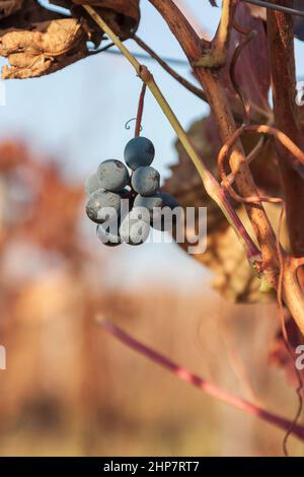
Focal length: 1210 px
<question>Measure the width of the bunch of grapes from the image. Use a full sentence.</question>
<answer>To grasp the bunch of grapes, the gripper must open about 4.4 cm.</answer>
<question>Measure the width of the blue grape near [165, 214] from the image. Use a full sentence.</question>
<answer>To grasp the blue grape near [165, 214], the gripper must open about 1.3 cm.</answer>
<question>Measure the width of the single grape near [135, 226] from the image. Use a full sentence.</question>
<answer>To grasp the single grape near [135, 226], the gripper must open about 1.3 cm.</answer>
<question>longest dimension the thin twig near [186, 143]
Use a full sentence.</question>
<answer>The real-world length of the thin twig near [186, 143] comes to approximately 13.8 cm.</answer>
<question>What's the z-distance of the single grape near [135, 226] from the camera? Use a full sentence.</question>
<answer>In camera coordinates, the single grape near [135, 226] has a depth of 55.8 cm.</answer>
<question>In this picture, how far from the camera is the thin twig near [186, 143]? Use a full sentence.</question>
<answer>Judging by eye, the thin twig near [186, 143] is 54.7 cm from the camera.</answer>
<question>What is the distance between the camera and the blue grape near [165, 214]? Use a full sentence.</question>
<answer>The range from the camera to the blue grape near [165, 214] is 56.8 cm.</answer>
